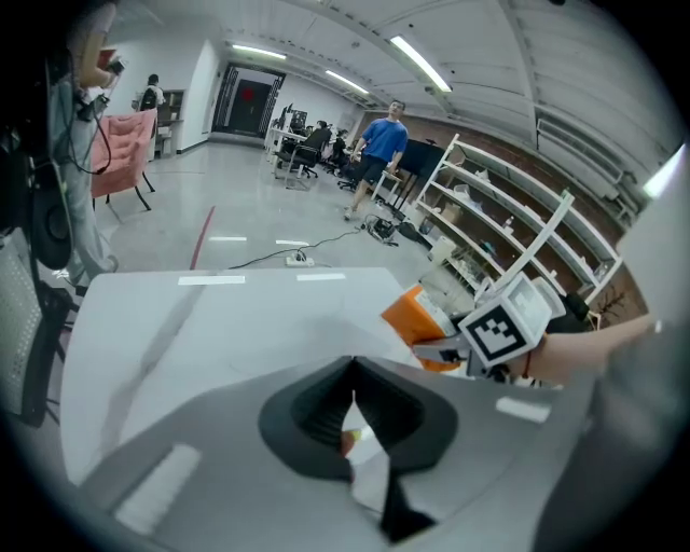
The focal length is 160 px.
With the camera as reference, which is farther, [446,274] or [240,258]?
[446,274]

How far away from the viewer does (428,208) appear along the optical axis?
2576mm

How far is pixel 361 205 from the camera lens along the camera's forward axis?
2935 millimetres

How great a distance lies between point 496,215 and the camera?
2.078 metres

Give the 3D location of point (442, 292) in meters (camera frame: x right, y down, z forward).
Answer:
(1.068, 0.181, 1.747)

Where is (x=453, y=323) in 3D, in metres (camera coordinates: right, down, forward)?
(0.180, 0.082, 0.253)

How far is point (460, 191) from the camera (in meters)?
2.162

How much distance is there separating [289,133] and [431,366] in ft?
10.683

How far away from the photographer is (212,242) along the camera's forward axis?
0.913m

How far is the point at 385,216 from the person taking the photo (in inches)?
120.52

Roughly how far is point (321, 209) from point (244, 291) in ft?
6.225

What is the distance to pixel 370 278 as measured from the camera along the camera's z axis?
23.17 inches

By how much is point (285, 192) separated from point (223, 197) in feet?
2.783

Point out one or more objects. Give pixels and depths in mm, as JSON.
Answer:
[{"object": "packet", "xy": [423, 319], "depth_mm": 241}]

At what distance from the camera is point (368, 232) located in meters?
2.070

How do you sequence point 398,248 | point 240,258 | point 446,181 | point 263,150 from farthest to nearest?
point 263,150
point 446,181
point 398,248
point 240,258

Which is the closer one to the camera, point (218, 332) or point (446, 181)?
point (218, 332)

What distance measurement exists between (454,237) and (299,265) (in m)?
2.885
